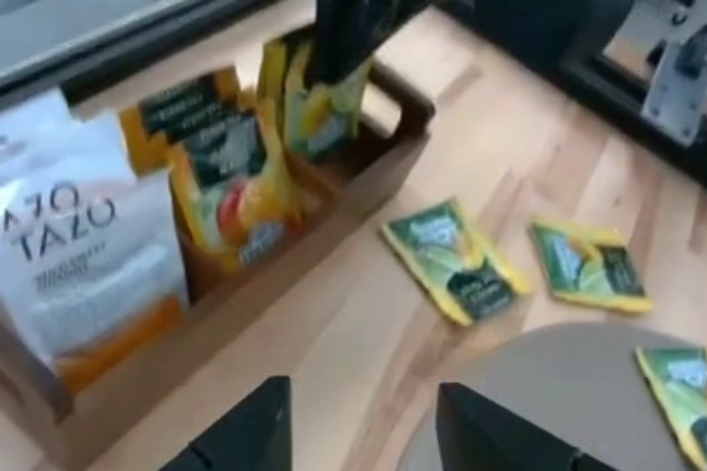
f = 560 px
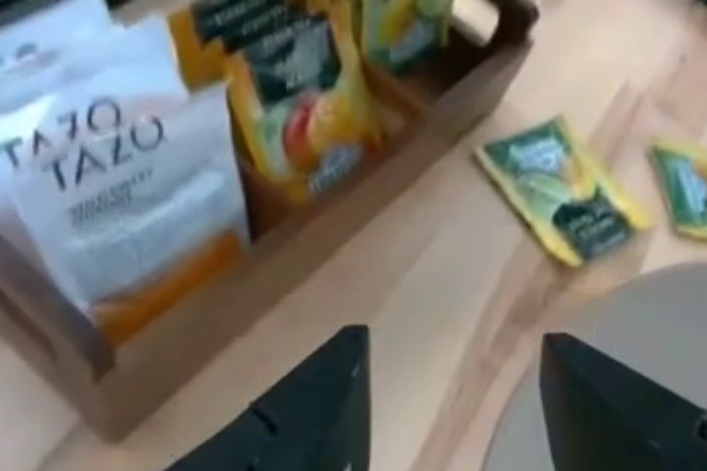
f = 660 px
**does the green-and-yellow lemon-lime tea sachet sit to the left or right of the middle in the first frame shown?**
right

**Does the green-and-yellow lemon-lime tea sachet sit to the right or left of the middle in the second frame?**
right

